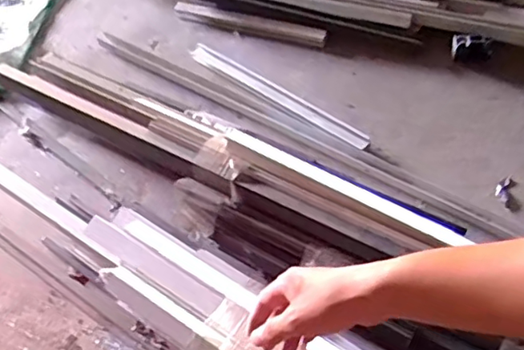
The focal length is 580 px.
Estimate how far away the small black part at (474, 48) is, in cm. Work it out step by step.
Opposite edges: (450, 48), (492, 48)
Actual size ≈ 7.8 cm
Size in pixels = 492 − 450 = 42 px
Depth = focal length × actual size ÷ size in pixels = 580 × 7.8 ÷ 42 = 107.7 cm
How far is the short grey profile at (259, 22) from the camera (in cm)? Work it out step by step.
Opposite edges: (174, 9), (325, 42)
Actual size ≈ 30.9 cm
Size in pixels = √((325 − 174)² + (42 − 9)²) = 155 px
Depth = focal length × actual size ÷ size in pixels = 580 × 30.9 ÷ 155 = 115.6 cm
